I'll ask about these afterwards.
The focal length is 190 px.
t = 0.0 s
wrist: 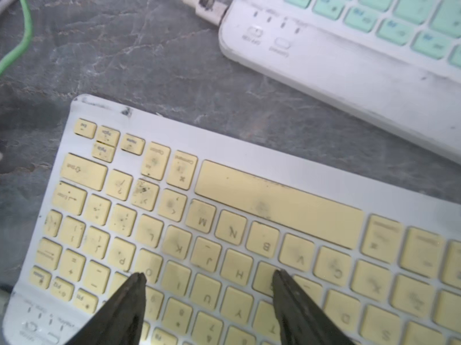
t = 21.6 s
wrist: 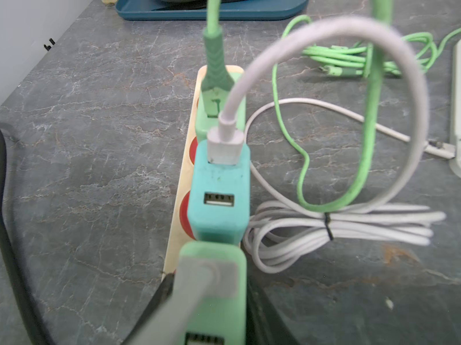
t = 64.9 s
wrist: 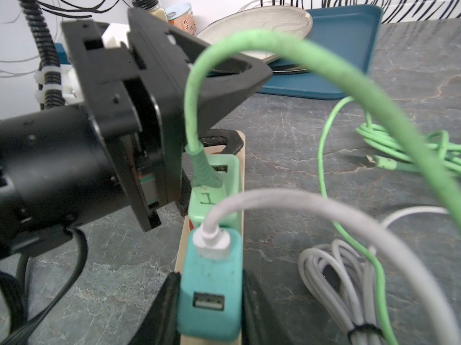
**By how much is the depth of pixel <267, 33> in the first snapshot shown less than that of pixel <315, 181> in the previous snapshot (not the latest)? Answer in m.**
0.057 meters

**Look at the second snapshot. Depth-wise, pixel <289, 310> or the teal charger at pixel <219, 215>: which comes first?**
the teal charger at pixel <219, 215>

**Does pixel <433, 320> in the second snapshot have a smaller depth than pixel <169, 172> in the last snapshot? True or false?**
false

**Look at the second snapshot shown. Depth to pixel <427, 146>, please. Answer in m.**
roughly 0.163 meters

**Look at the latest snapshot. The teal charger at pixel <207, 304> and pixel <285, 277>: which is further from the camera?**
pixel <285, 277>

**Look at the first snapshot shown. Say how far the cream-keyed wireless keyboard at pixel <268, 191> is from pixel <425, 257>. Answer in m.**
roughly 0.073 meters

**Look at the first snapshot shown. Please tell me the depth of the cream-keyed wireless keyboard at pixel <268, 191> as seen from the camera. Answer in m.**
roughly 0.103 meters

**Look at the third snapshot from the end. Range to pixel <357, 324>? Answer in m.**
roughly 0.096 meters

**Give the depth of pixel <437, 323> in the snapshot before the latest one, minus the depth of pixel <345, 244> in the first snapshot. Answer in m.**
0.024 meters

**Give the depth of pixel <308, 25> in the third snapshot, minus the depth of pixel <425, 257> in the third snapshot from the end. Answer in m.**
0.203 meters

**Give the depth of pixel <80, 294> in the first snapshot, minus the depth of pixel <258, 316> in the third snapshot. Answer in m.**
0.040 meters

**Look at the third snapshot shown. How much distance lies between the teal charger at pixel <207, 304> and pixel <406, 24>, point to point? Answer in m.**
roughly 0.422 meters

